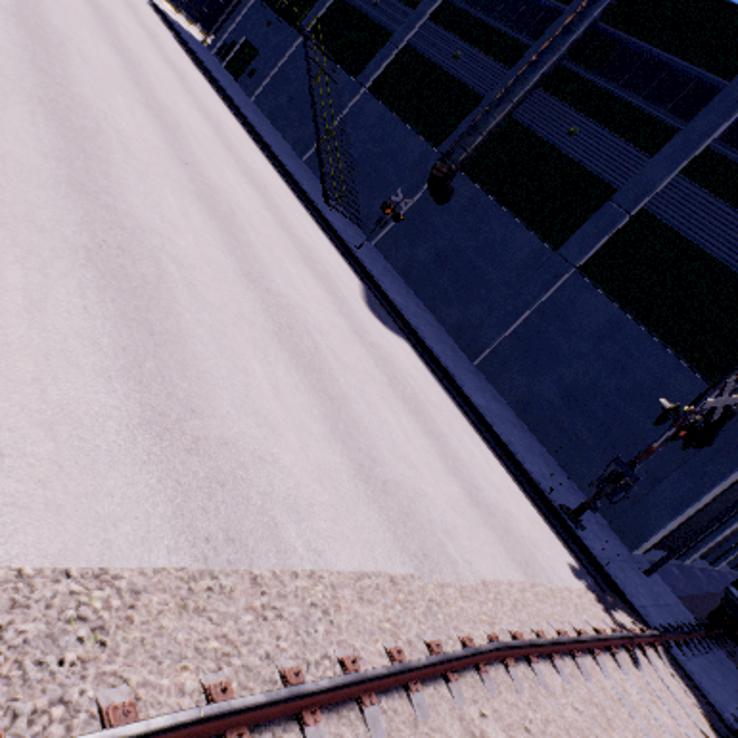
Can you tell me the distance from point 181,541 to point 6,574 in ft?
5.48

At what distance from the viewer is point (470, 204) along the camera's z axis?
25.1 meters

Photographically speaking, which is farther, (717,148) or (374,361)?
(717,148)

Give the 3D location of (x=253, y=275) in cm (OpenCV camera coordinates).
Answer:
(-239, -199, 1252)

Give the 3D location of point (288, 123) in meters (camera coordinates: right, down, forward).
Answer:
(-4.59, -14.05, 33.77)

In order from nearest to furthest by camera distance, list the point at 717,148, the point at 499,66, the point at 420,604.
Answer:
1. the point at 420,604
2. the point at 717,148
3. the point at 499,66

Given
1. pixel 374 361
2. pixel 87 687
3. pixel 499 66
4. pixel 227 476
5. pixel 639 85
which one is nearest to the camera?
pixel 87 687

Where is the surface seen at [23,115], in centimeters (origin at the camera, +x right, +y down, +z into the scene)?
(-576, -424, 971)

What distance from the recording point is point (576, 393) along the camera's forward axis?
2065 cm

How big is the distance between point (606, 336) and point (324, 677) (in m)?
17.6

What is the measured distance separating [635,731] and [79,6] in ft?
82.3

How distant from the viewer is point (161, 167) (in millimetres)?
13300

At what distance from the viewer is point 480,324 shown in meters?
23.1

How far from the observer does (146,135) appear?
14.3 metres

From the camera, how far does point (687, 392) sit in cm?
1878

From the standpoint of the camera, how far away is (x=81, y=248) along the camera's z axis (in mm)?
7943

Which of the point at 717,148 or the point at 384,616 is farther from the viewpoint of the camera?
the point at 717,148

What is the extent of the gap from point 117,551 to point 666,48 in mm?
24955

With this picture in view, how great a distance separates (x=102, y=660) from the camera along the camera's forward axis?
3969mm

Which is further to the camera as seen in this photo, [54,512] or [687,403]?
[687,403]

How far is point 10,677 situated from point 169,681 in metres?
1.06

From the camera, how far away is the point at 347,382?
470 inches

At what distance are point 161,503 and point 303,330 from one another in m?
6.93
